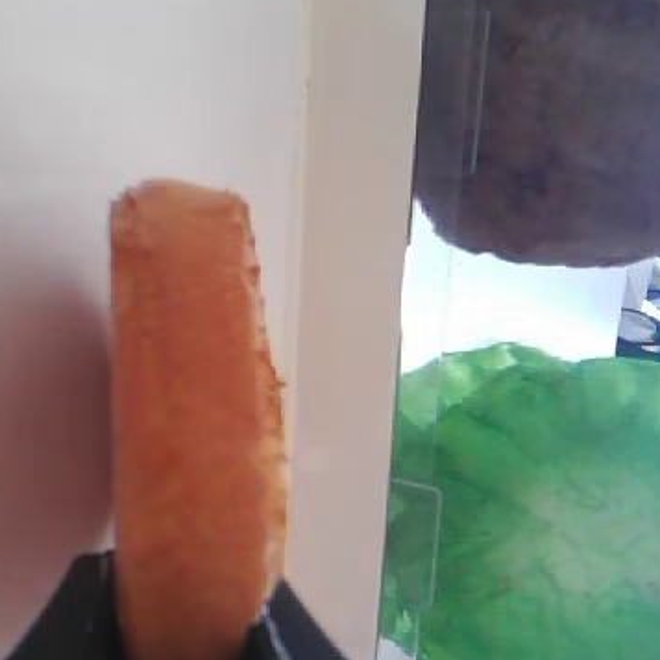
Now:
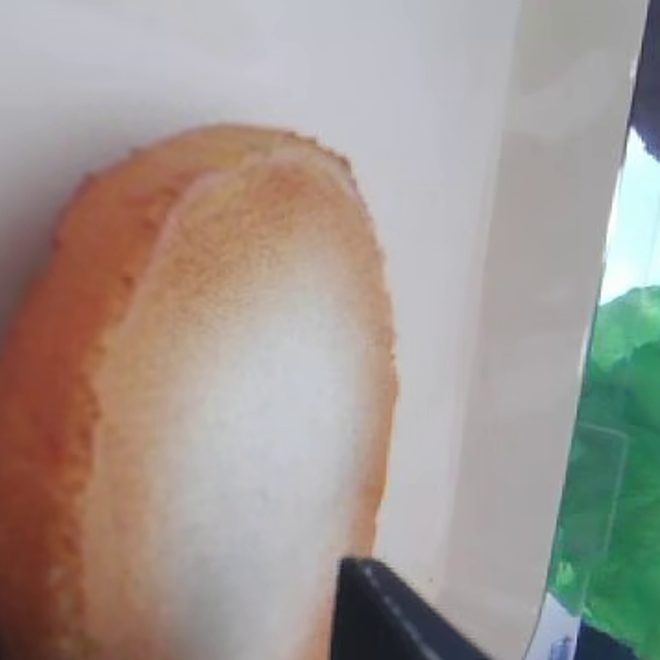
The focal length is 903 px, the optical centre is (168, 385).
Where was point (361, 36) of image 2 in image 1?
[152, 141]
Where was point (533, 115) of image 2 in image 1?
[328, 204]
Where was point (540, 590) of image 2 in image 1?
[372, 641]
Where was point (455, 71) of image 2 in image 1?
[250, 167]
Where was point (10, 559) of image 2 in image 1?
moved
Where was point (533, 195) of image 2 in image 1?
[334, 275]
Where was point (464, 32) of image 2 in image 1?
[255, 133]
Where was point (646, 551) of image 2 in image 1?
[471, 596]
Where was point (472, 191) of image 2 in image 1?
[278, 273]
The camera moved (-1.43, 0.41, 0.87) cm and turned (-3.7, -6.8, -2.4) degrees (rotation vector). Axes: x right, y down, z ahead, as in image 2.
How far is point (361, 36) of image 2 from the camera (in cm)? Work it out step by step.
Match in image 1: (152, 141)
Lens distortion: small
Without the rotation = (152, 141) rotated by (3.7, 6.8, 2.4) degrees = (272, 77)
Shift in x = 272 − 361 = -89 px
Pixels from centre = 272 − 168 = 104 px
Depth = (focal length × move right − pixels from centre × move ahead) ÷ shift = (903 × (-1.43) − 104 × 0.87) ÷ (-89) = (-1291.29 − 90.48) ÷ (-89) = -1381.77 ÷ (-89) = 15.5 cm
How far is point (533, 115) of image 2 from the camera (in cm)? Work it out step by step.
Match in image 1: (328, 204)
Lens distortion: small
Without the rotation = (328, 204) rotated by (3.7, 6.8, 2.4) degrees = (454, 146)
Shift in x = 454 − 533 = -79 px
Pixels from centre = 454 − 168 = 286 px
Depth = (focal length × move right − pixels from centre × move ahead) ÷ shift = (903 × (-1.43) − 286 × 0.87) ÷ (-79) = (-1291.29 − 248.82) ÷ (-79) = -1540.11 ÷ (-79) = 19.5 cm
